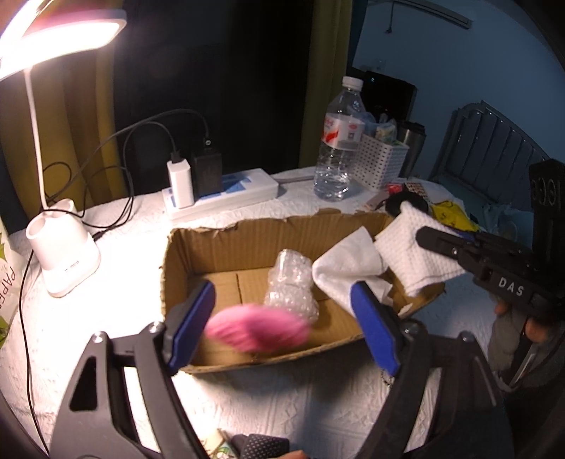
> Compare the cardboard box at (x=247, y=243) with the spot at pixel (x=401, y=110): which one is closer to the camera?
cardboard box at (x=247, y=243)
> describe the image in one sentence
An open gripper reaches over a cardboard box of assorted items on a white-covered table, with a lamp, a water bottle and another gripper nearby and a bed behind.
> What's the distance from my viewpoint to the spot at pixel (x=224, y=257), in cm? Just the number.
22.2
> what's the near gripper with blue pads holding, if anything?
Its jaws are open and it doesn't clearly hold anything, though a pink object is between them.
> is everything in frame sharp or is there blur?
Mostly sharp, with a blurred pink object
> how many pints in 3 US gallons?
24 pints
